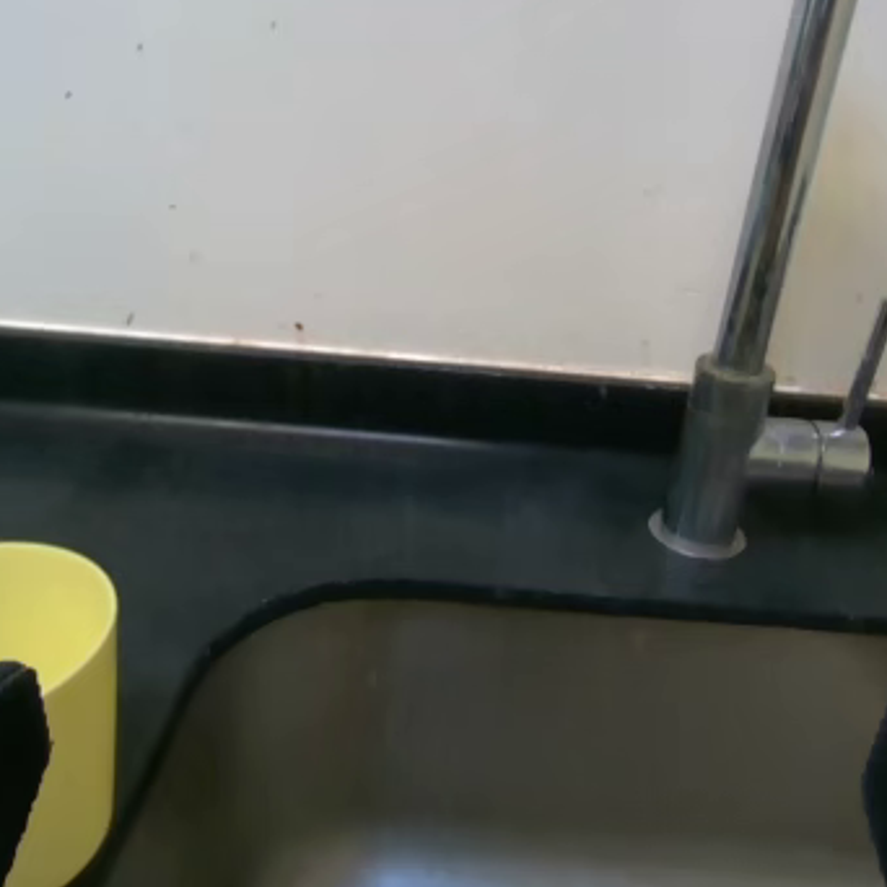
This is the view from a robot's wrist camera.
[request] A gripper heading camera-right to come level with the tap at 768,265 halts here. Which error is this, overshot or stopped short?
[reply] Stopped short
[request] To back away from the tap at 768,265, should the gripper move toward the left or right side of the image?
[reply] Left
